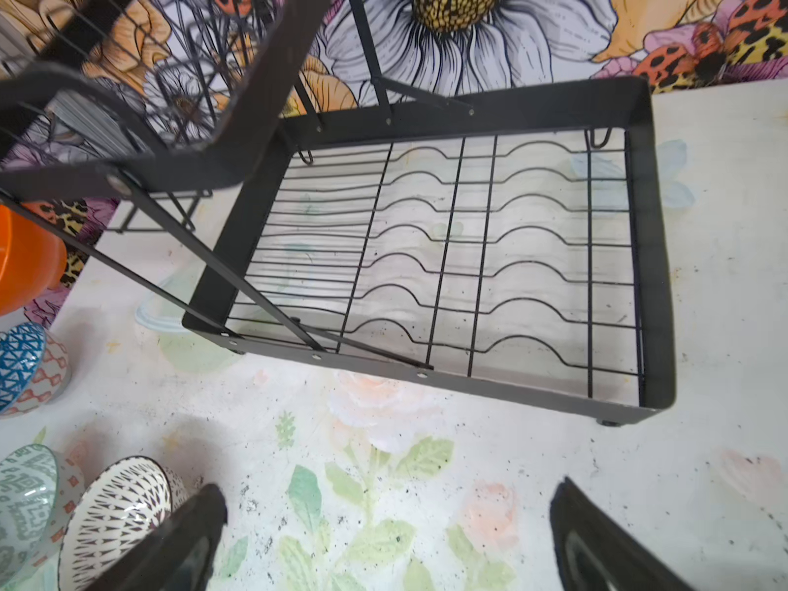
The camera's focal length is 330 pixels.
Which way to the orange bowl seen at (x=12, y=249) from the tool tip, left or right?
left
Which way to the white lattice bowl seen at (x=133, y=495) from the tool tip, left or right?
left
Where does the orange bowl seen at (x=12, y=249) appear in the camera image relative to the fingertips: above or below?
above
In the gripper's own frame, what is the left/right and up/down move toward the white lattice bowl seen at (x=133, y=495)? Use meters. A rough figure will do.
left 0.24 m, then down 0.21 m
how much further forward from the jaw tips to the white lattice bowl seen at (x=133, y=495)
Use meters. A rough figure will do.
0.16 m
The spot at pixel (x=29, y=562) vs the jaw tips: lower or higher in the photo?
lower
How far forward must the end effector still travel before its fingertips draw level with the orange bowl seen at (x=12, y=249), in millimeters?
174 mm
